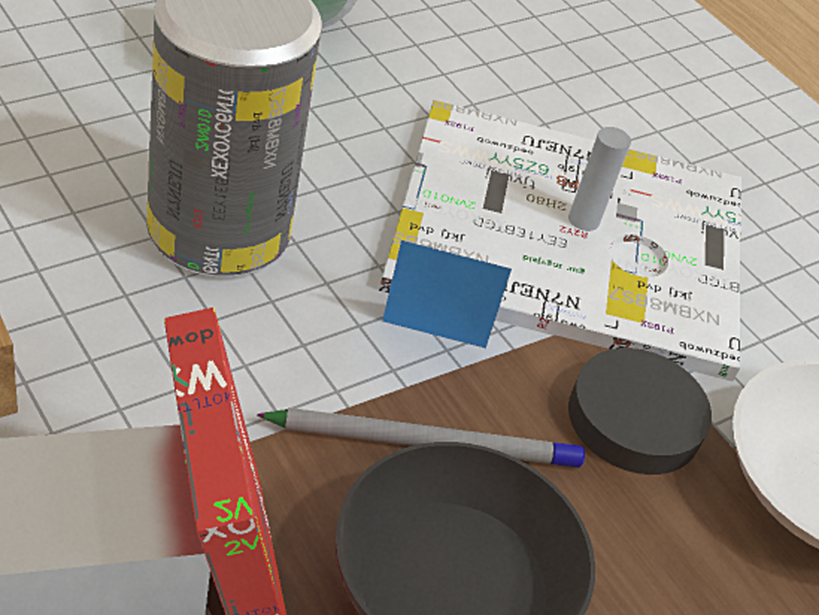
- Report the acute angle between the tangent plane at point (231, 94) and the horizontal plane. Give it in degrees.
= 90
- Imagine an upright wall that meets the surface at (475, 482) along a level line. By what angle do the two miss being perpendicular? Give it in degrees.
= 62
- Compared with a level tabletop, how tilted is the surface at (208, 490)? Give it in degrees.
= 14
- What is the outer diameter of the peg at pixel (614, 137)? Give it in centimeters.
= 1.6
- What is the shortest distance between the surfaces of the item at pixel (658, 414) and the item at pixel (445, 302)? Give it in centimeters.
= 4.2
